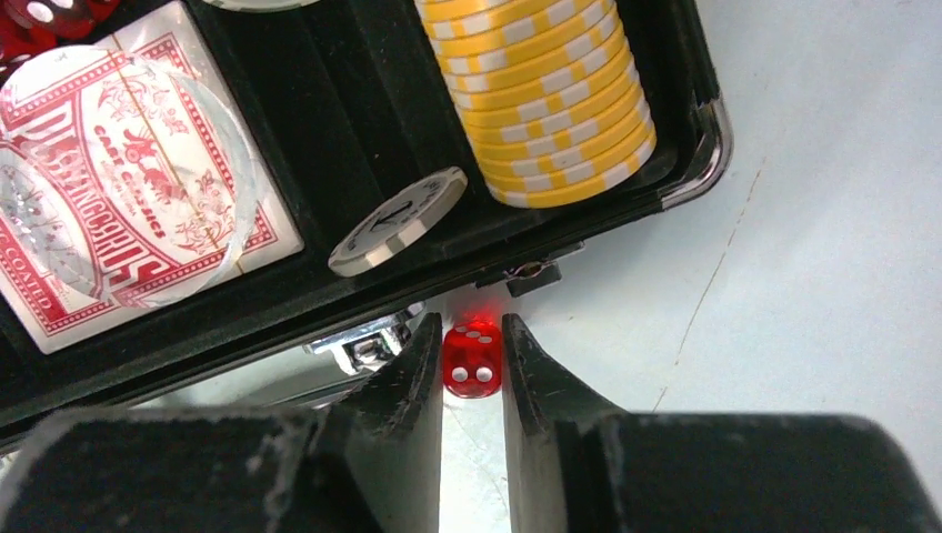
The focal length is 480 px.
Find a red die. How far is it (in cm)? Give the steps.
Location: (472, 350)
Edge pixels: (472, 322), (472, 398)
Span in the image = 398 - 322 = 76 px
Real span ≈ 2.3 cm
Distance = focal length · real span / span in the image = 480 · 2.3 / 76 = 14.5 cm
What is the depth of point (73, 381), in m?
0.123
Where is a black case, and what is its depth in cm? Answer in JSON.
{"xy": [328, 67], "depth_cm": 12.7}
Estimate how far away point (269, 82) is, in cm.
11.8
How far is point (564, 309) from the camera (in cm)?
15.1
